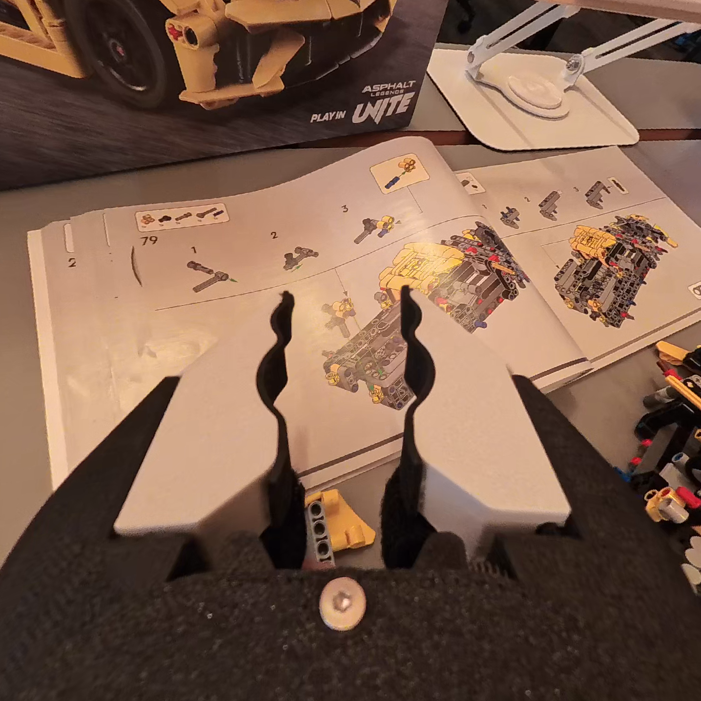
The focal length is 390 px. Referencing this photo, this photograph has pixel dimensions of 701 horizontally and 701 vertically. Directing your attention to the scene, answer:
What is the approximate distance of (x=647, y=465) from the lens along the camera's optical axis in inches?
8.95

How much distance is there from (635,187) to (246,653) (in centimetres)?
48.0

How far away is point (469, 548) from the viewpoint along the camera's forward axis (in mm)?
68

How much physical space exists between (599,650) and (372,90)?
336 millimetres

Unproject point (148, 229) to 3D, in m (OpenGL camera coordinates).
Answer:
(-0.123, 0.075, -0.236)

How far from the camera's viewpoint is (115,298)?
213 mm

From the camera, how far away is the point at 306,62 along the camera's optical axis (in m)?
0.247

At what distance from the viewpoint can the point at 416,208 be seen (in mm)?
246

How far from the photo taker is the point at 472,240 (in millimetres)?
237

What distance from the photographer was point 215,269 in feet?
0.766

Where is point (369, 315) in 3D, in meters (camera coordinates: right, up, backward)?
(0.011, 0.022, -0.229)

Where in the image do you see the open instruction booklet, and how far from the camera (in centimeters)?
(238, 267), 23.7 centimeters

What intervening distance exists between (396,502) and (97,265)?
206 mm

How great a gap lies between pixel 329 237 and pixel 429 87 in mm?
256

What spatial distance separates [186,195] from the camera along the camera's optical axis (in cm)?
25.5
